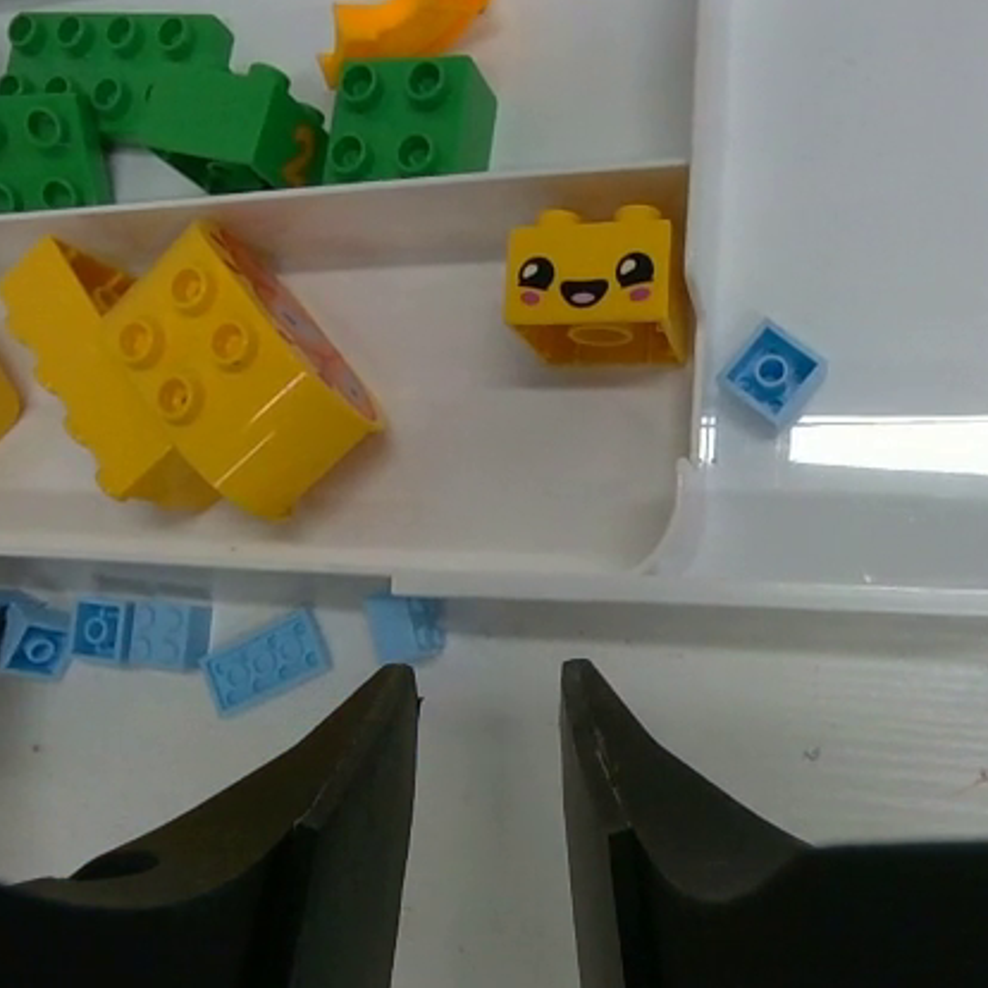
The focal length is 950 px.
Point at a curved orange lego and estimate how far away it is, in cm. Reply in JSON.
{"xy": [416, 22], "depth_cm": 20.8}
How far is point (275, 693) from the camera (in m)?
0.225
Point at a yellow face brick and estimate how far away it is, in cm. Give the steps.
Location: (593, 289)
Edges: (507, 283), (681, 283)
Size in the image = 681 - 507 = 174 px
Actual size ≈ 3.3 cm
Distance from the camera = focal length · actual size / size in the image = 950 · 3.3 / 174 = 18.0 cm
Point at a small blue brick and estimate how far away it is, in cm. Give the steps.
Location: (285, 655)
Edges: (251, 634), (279, 692)
Size in the image = √((279 - 251)² + (692 - 634)²) = 64 px
Actual size ≈ 1.6 cm
Distance from the camera = focal length · actual size / size in the image = 950 · 1.6 / 64 = 23.8 cm
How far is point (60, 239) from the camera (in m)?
0.224
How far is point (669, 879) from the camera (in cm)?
6.5
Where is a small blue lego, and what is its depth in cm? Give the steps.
Location: (406, 624)
Edges: (371, 627), (440, 627)
Size in the image = 440 - 371 = 69 px
Actual size ≈ 1.5 cm
Distance from the camera = focal length · actual size / size in the image = 950 · 1.5 / 69 = 20.7 cm
